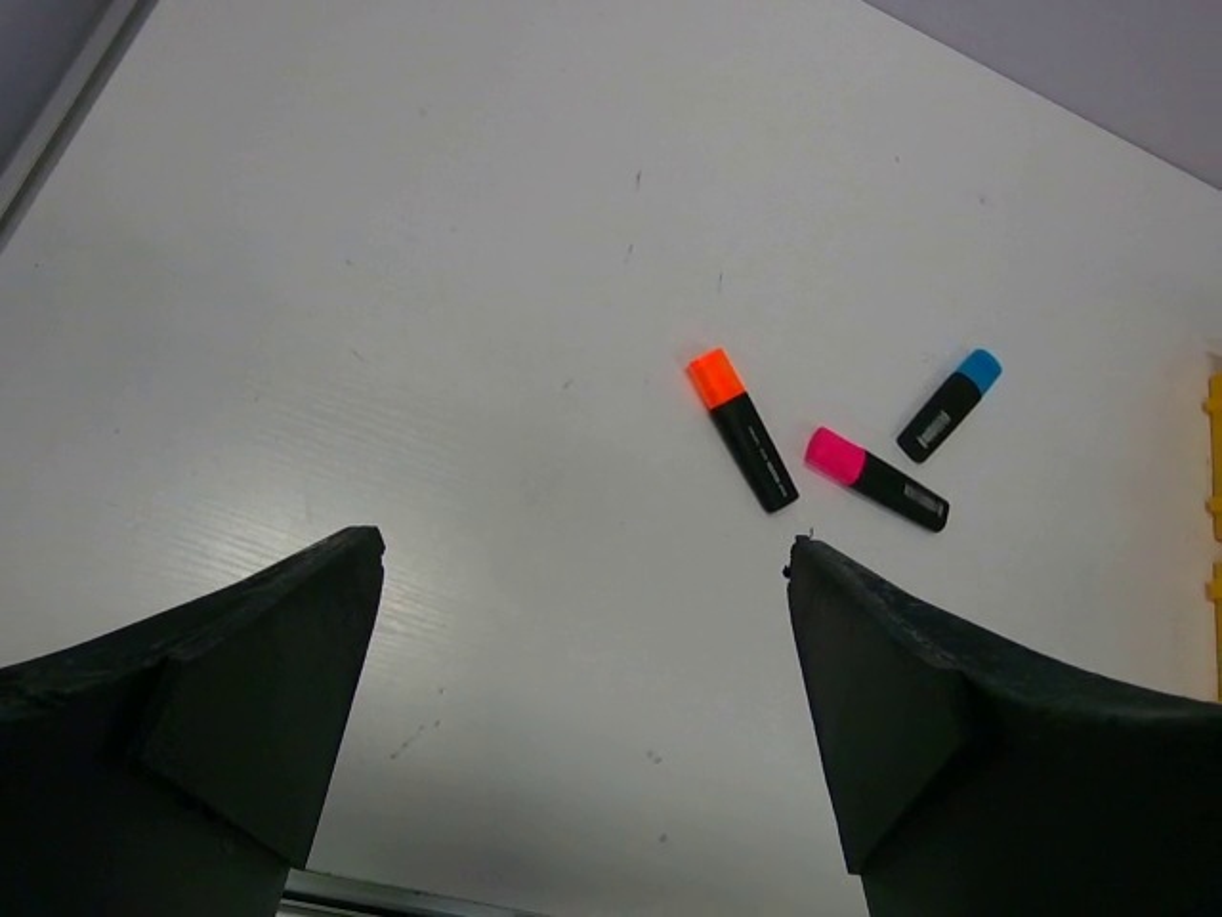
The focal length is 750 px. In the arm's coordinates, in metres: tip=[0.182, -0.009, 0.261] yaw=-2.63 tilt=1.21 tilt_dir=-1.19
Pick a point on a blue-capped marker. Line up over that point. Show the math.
Blue-capped marker: at (961, 392)
Going straight down, the gripper lands at: (438, 641)
Gap right in the picture ≈ 0.336 m
Gap up in the picture ≈ 0.176 m
Picture right, in the arm's axes = (cos(yaw), sin(yaw)) = (cos(-2.63), sin(-2.63)) = (-0.872, -0.490)
Picture up, in the arm's axes = (-sin(yaw), cos(yaw)) = (0.490, -0.872)
Move = gap right × picture right + gap up × picture up = 0.336 × (-0.872, -0.490) + 0.176 × (0.490, -0.872) = (-0.207, -0.318) m
New position = tip + move = (0.182, -0.009) + (-0.207, -0.318) = (-0.025, -0.327) m
Length of the move = √((-0.207)² + (-0.318)²) = 0.379 m
Lined up already (within 0.02 m)? 0.379 ≥ 0.02, so no
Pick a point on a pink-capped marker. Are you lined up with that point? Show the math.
Pink-capped marker: at (842, 459)
Going straight down, the gripper lands at: (438, 641)
Gap right in the picture ≈ 0.235 m
Gap up in the picture ≈ 0.116 m
Picture right, in the arm's axes = (cos(yaw), sin(yaw)) = (cos(-2.63), sin(-2.63)) = (-0.872, -0.490)
Picture up, in the arm's axes = (-sin(yaw), cos(yaw)) = (0.490, -0.872)
Move = gap right × picture right + gap up × picture up = 0.235 × (-0.872, -0.490) + 0.116 × (0.490, -0.872) = (-0.148, -0.216) m
New position = tip + move = (0.182, -0.009) + (-0.148, -0.216) = (0.034, -0.225) m
Length of the move = √((-0.148)² + (-0.216)²) = 0.262 m
Lined up (within 0.02 m)? 0.262 ≥ 0.02, so no
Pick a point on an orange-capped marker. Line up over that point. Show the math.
Orange-capped marker: at (718, 386)
Going straight down, the gripper lands at: (438, 641)
Gap right in the picture ≈ 0.151 m
Gap up in the picture ≈ 0.153 m
Picture right, in the arm's axes = (cos(yaw), sin(yaw)) = (cos(-2.63), sin(-2.63)) = (-0.872, -0.490)
Picture up, in the arm's axes = (-sin(yaw), cos(yaw)) = (0.490, -0.872)
Move = gap right × picture right + gap up × picture up = 0.151 × (-0.872, -0.490) + 0.153 × (0.490, -0.872) = (-0.057, -0.207) m
New position = tip + move = (0.182, -0.009) + (-0.057, -0.207) = (0.125, -0.216) m
Length of the move = √((-0.057)² + (-0.207)²) = 0.215 m
Lined up already (within 0.02 m)? 0.215 ≥ 0.02, so no
